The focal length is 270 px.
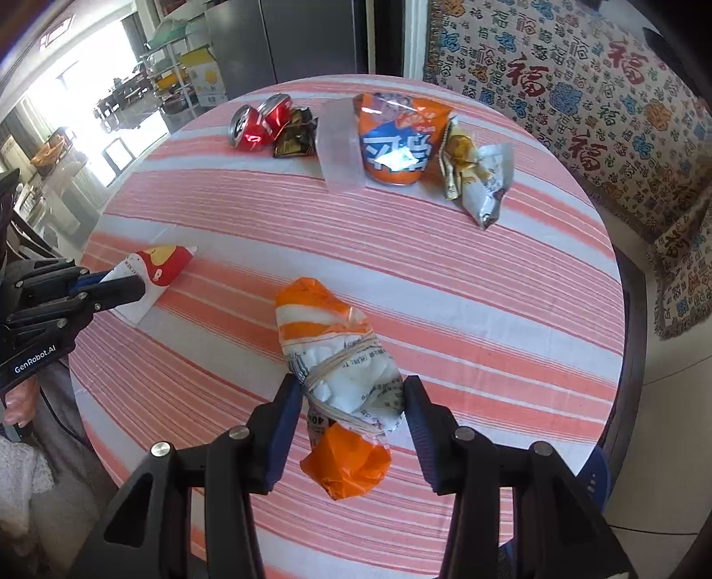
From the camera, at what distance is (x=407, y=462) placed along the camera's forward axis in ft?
0.48

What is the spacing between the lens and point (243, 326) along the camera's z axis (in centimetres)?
18.5

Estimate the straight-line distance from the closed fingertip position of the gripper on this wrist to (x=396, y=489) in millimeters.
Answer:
79

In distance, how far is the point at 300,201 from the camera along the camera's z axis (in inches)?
9.09

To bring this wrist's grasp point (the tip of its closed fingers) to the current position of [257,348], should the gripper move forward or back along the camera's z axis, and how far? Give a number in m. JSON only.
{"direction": "forward", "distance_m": 0.050}

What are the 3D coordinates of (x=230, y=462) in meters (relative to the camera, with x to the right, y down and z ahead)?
(-0.033, 0.043, 0.061)

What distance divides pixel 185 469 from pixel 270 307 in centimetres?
13.8

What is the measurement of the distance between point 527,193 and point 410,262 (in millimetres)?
172

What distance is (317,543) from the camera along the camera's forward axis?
0.12 meters

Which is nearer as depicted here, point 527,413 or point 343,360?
point 343,360

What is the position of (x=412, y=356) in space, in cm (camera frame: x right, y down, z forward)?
(3.9, 3.2, 17.3)

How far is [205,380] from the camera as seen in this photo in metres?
0.17

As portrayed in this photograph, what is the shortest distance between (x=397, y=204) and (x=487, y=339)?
0.13 m

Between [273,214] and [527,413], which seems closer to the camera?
[527,413]

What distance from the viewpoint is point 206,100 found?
3.968ft

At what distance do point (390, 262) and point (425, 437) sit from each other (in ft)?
0.47

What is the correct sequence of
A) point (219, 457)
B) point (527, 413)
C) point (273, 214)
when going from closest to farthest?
point (219, 457), point (527, 413), point (273, 214)

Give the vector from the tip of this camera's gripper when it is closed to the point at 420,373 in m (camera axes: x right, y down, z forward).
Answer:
(0.042, 0.006, 0.039)

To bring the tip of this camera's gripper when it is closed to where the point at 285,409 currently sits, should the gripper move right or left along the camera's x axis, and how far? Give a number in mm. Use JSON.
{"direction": "left", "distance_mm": 25}

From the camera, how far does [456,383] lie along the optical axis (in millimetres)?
165

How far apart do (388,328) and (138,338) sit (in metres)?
0.21

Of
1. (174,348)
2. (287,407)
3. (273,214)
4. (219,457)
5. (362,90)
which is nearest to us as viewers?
(219,457)

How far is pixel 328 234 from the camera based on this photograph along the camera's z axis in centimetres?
21.4

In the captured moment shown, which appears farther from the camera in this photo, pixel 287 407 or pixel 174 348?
pixel 174 348

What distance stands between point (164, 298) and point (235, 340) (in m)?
0.09

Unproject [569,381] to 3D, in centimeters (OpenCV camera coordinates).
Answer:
(16.6, 5.7, 15.7)

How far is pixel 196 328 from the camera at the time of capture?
7.33 inches
